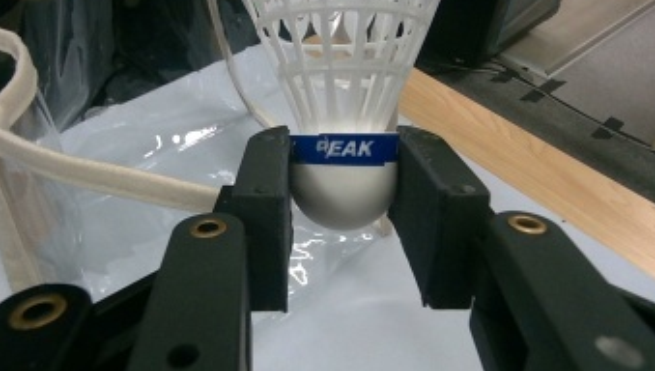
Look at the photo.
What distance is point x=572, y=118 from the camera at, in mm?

approximately 1534 mm

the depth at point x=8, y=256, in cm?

approximately 16.2 cm

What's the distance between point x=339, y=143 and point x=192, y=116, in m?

approximately 0.385 m

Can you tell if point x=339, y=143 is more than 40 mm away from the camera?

yes

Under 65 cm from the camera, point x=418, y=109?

yes

